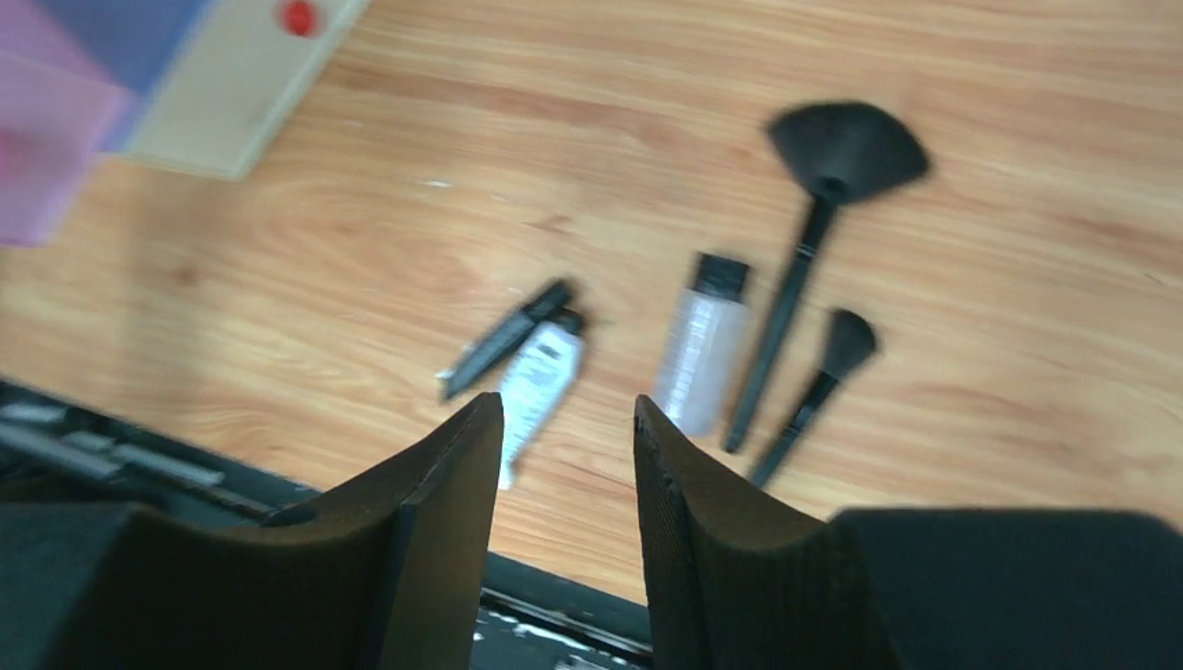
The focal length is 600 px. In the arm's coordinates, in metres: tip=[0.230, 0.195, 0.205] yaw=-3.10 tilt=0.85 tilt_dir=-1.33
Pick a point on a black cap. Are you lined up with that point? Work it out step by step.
Black cap: pixel (720, 278)
Spot straight below the gripper: (655, 354)
Error right in the picture ≈ 0.036 m
Error up in the picture ≈ 0.041 m
Picture right, in the arm's axes = (cos(yaw), sin(yaw)) = (cos(-3.10), sin(-3.10)) = (-0.999, -0.042)
Picture up, in the arm's axes = (-sin(yaw), cos(yaw)) = (0.042, -0.999)
Move = error right · picture right + error up · picture up = 0.036 · (-0.999, -0.042) + 0.041 · (0.042, -0.999) = (-0.034, -0.042) m
Goal = tip + move = (0.230, 0.195) + (-0.034, -0.042) = (0.196, 0.153) m
Distance to move = √((-0.034)² + (-0.042)²) = 0.054 m
Lined up (within 0.02 m)? 0.054 ≥ 0.02, so no
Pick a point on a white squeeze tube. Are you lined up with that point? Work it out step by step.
White squeeze tube: pixel (544, 366)
Spot straight below the gripper: (655, 354)
Error right in the picture ≈ -0.060 m
Error up in the picture ≈ -0.005 m
Picture right, in the arm's axes = (cos(yaw), sin(yaw)) = (cos(-3.10), sin(-3.10)) = (-0.999, -0.042)
Picture up, in the arm's axes = (-sin(yaw), cos(yaw)) = (0.042, -0.999)
Move = error right · picture right + error up · picture up = -0.060 · (-0.999, -0.042) + (-0.005) · (0.042, -0.999) = (0.060, 0.008) m
Goal = tip + move = (0.230, 0.195) + (0.060, 0.008) = (0.290, 0.203) m
Distance to move = √(0.060² + 0.008²) = 0.061 m
Lined up (within 0.02 m)? 0.061 ≥ 0.02, so no
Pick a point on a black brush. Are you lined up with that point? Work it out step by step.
Black brush: pixel (851, 152)
Spot straight below the gripper: (655, 354)
Error right in the picture ≈ 0.098 m
Error up in the picture ≈ 0.103 m
Picture right, in the arm's axes = (cos(yaw), sin(yaw)) = (cos(-3.10), sin(-3.10)) = (-0.999, -0.042)
Picture up, in the arm's axes = (-sin(yaw), cos(yaw)) = (0.042, -0.999)
Move = error right · picture right + error up · picture up = 0.098 · (-0.999, -0.042) + 0.103 · (0.042, -0.999) = (-0.094, -0.107) m
Goal = tip + move = (0.230, 0.195) + (-0.094, -0.107) = (0.136, 0.088) m
Distance to move = √((-0.094)² + (-0.107)²) = 0.142 m
Lined up (within 0.02 m)? 0.142 ≥ 0.02, so no
